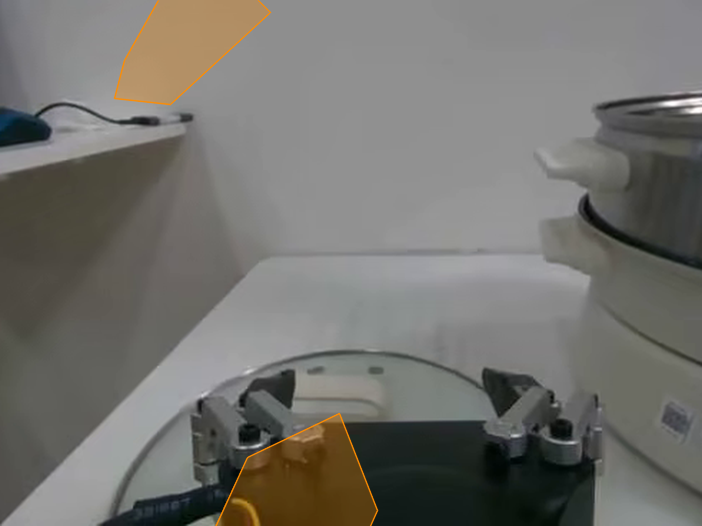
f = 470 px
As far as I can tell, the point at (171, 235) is 29.6 in from the camera.
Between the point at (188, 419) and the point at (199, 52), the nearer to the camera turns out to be the point at (188, 419).
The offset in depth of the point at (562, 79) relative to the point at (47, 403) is -12.8 in.
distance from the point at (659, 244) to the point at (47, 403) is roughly 40.7 in
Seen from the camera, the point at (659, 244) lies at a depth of 10.1 in.
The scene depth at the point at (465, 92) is 23.9 in.
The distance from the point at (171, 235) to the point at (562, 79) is 23.9 in.
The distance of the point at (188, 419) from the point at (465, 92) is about 19.7 in.
